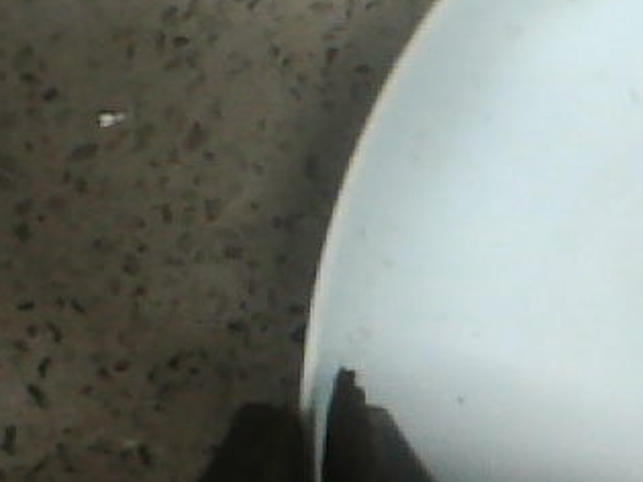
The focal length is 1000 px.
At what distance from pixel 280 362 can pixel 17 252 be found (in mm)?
39

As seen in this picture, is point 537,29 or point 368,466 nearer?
point 368,466

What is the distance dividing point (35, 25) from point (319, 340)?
59 millimetres

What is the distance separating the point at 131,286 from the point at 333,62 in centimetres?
4.5

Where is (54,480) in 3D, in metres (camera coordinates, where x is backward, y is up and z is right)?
(-0.129, -0.031, -0.034)

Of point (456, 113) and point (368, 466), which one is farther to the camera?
point (456, 113)

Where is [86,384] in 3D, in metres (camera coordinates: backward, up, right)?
(-0.132, -0.019, -0.031)

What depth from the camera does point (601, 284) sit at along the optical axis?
156 mm

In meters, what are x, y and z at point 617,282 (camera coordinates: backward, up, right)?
(-0.157, -0.007, 0.046)

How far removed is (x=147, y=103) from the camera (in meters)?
0.142

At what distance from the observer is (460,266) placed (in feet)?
0.495

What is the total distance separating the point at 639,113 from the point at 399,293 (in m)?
0.051

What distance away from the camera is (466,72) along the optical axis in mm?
155

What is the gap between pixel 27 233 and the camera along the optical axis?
0.439ft

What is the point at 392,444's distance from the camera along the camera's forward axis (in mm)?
110

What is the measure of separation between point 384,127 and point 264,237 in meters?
0.026

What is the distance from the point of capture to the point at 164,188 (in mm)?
140

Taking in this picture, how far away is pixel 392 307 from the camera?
147 mm

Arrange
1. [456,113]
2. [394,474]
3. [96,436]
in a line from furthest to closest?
1. [456,113]
2. [96,436]
3. [394,474]

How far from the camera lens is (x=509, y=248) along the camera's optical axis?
0.153 meters

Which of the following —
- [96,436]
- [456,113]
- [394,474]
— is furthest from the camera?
[456,113]

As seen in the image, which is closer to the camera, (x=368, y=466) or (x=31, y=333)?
(x=368, y=466)
